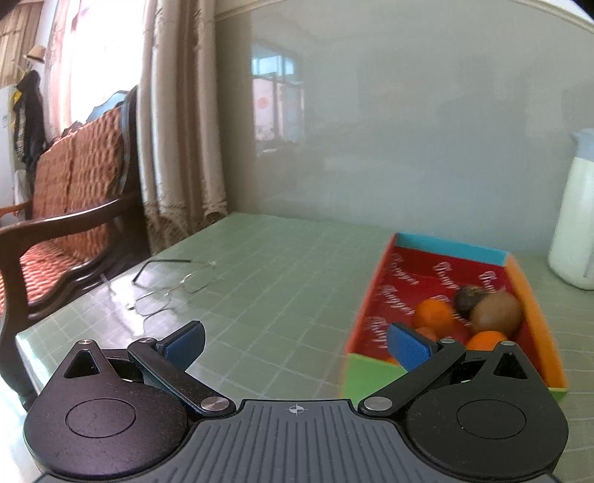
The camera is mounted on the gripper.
Q: How far away from the viewer does the point at (123, 120) sit (centimeters)? Number only.
A: 60.8
Q: Is the point at (340, 381) more distant from the camera than 8.9 centimetres? Write 1 for yes and 0 for no.
A: 1
Q: Determine whether the point at (377, 213) or the point at (300, 346) is closer to the camera.
A: point at (300, 346)
Q: Which is at a greater distance from the camera, the point at (94, 294) or the point at (256, 45)?
A: point at (256, 45)
Q: What's the range from the camera to the point at (165, 203) (centimeters)? Number only.
A: 59.4
